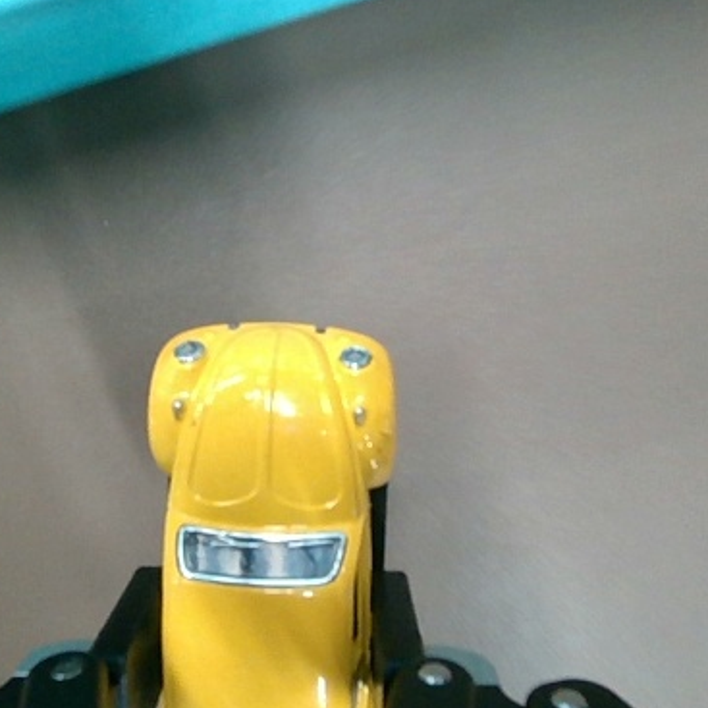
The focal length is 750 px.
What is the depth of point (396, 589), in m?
0.15
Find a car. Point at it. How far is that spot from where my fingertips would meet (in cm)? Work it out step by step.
Where the fingertips would meet: at (269, 640), depth ≈ 16.4 cm
Car: at (269, 415), depth ≈ 13.5 cm
Ahead = object depth − fingertip depth = 13.5 − 16.4 = -2.9 cm
Right of the fingertips ≈ 0.2 cm
Down from the fingertips ≈ -5.2 cm
Straight-line distance = √(ahead² + right² + down²) = √((-2.9)² + 0.2² + (-5.2)²) = 6.0 cm
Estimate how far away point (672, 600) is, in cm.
25.1
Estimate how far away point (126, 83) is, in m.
0.22
